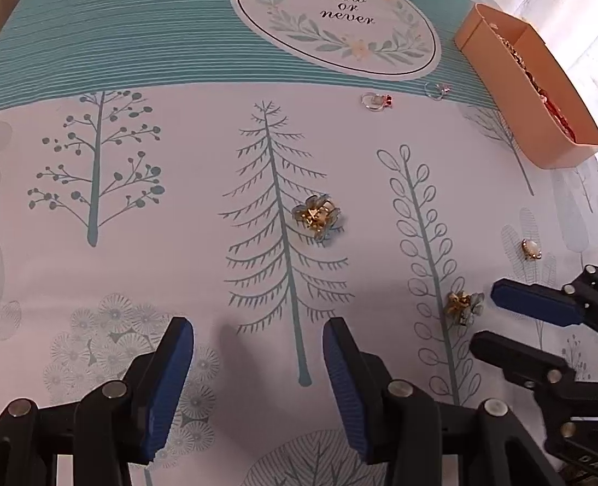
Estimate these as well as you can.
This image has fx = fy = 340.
In this picture, how far from the camera is the surface at <457, 303>?
Answer:
~18.3 cm
Taking depth into account, what's the distance between the surface at <166, 134> and the surface at <465, 355>?
Answer:
~22.0 cm
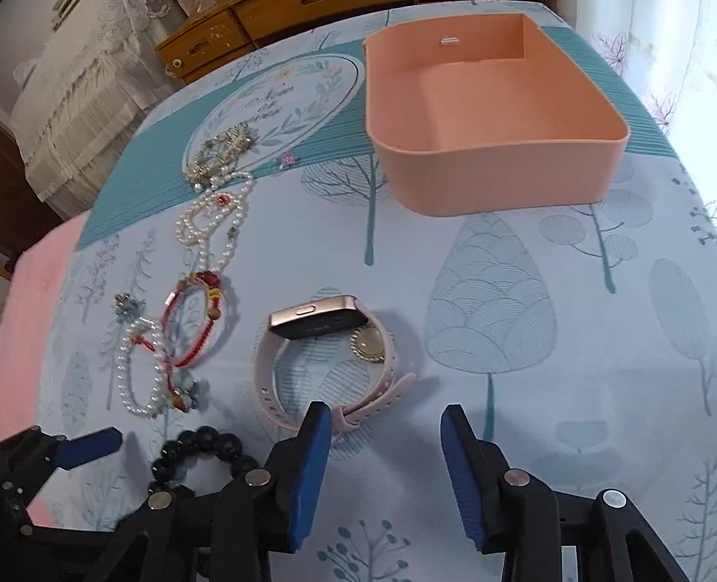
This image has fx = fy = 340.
In this picture, how far from the camera is the surface at <468, 299>?
Answer:
~14.8 cm
Taking depth into account, what's the distance between the surface at <523, 399> and the surface at <277, 521>?
Answer:
~10.7 cm
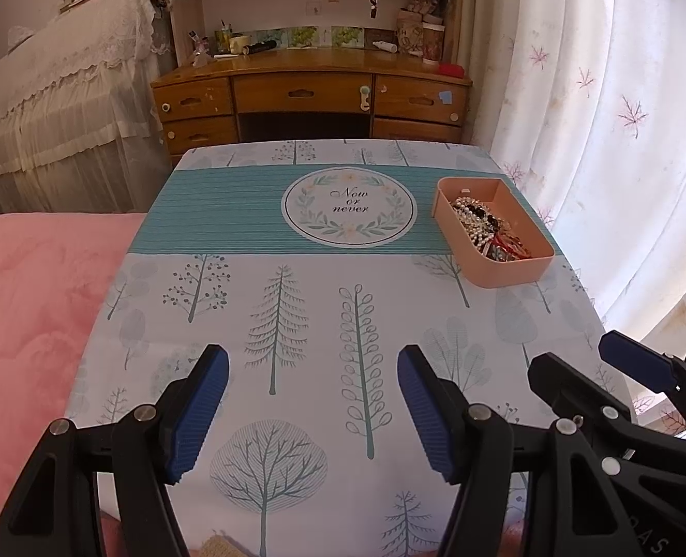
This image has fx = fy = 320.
In this picture, how far from the camera is the surface at <431, 10>?
Answer:
~100.2 cm
Taking depth into account, what's the distance between the surface at <248, 404> and the surface at <445, 86>?
Answer:
~109.7 cm
